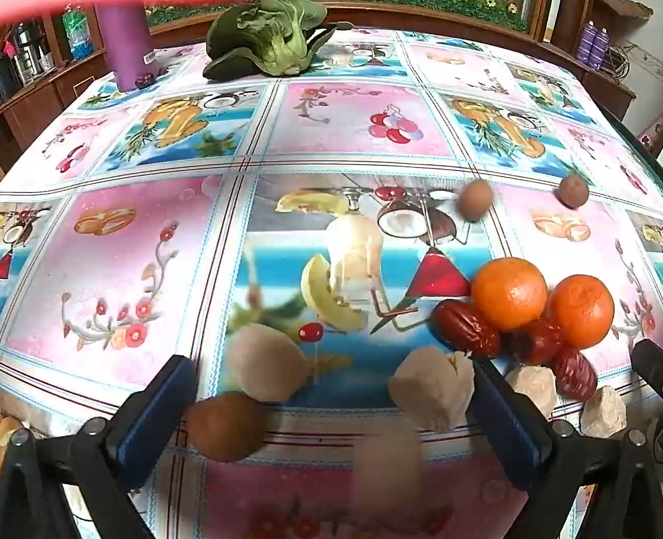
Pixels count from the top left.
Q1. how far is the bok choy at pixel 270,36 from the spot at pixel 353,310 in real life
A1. Estimated: 25.6 centimeters.

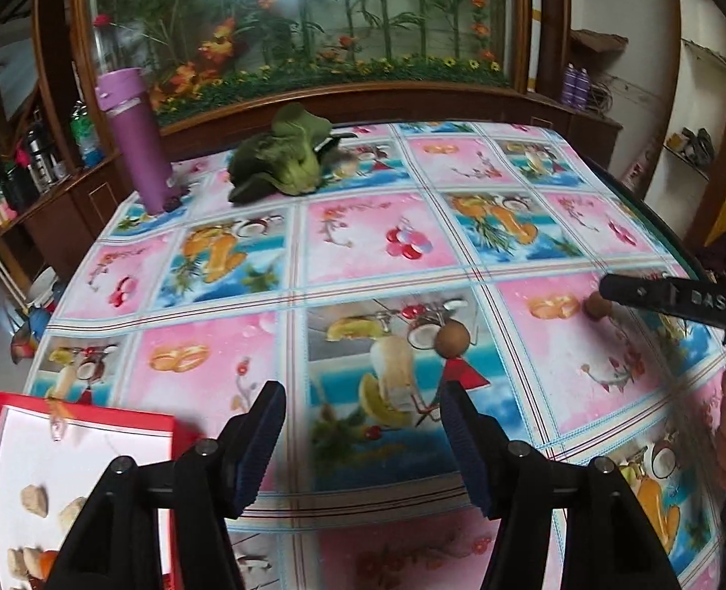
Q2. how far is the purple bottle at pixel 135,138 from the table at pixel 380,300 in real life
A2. Estimated: 35.5 centimeters.

